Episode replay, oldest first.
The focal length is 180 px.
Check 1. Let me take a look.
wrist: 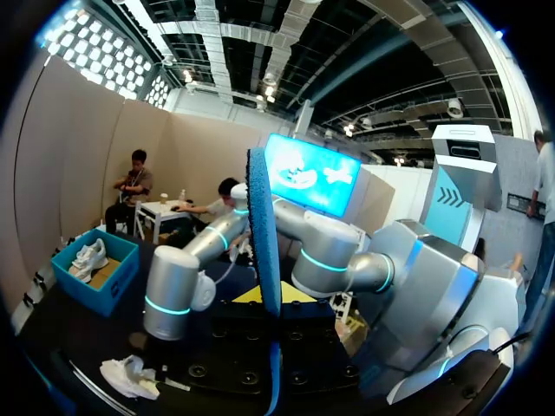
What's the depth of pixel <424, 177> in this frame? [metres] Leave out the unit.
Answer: 2.02
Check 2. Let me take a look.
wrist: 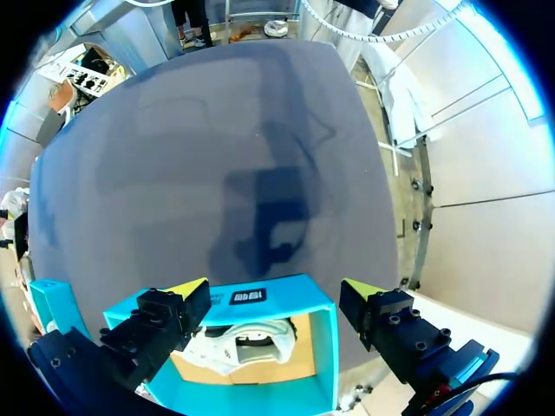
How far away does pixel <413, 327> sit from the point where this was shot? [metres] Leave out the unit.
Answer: 0.05
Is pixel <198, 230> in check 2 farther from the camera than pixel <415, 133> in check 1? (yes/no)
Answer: no
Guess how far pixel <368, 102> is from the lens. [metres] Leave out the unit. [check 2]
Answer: 1.24
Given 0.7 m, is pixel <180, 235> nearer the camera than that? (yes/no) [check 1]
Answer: no
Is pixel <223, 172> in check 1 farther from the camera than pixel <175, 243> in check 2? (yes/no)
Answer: yes
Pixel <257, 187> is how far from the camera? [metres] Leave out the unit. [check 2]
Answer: 0.34
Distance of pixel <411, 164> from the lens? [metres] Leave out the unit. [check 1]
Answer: 6.07
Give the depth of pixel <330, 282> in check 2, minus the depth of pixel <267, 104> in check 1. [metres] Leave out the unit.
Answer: -6.24
